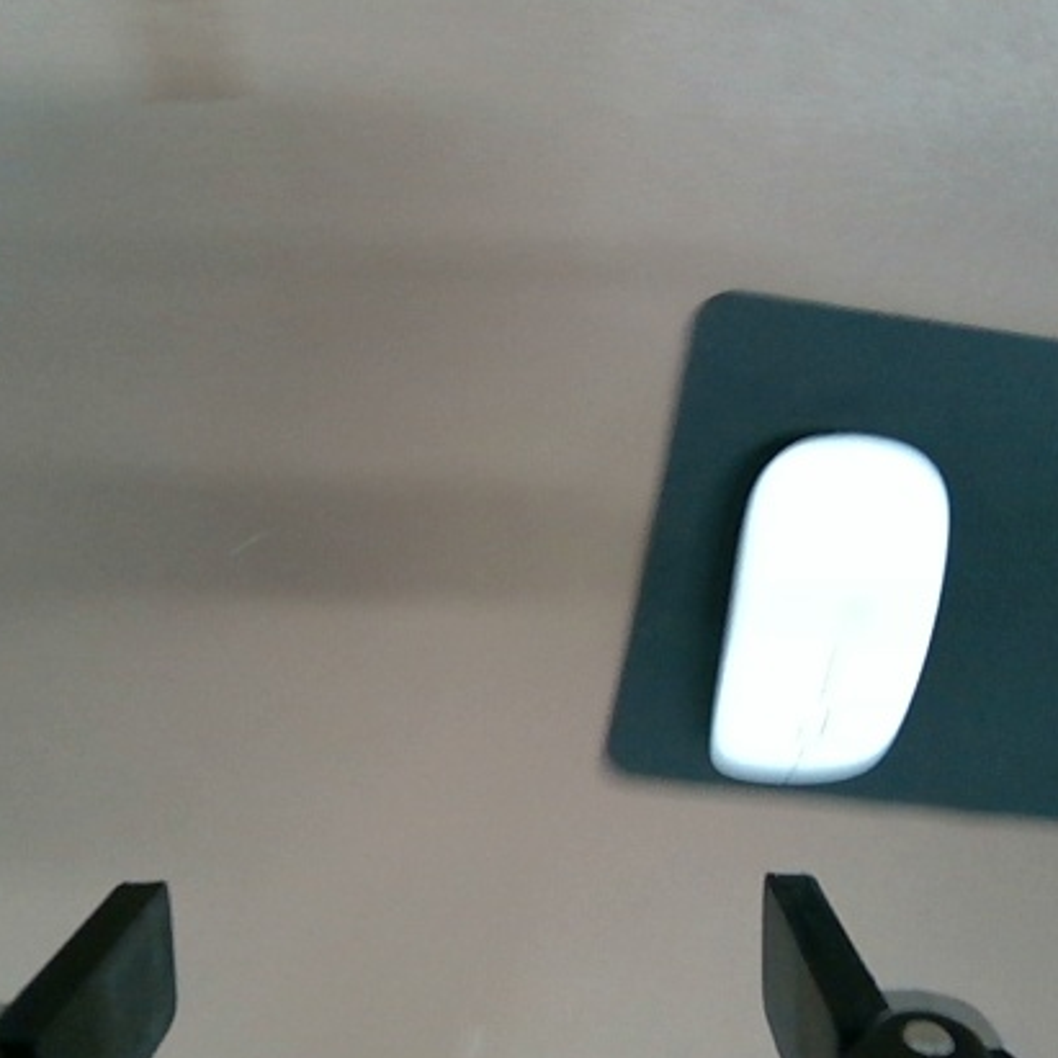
<question>open gripper how much for the white mouse? Report lengths in centimetres.</question>
<answer>6 cm</answer>
<question>For this image, determine the depth of the white mouse. Report lengths in centimetres.</question>
<answer>28 cm</answer>
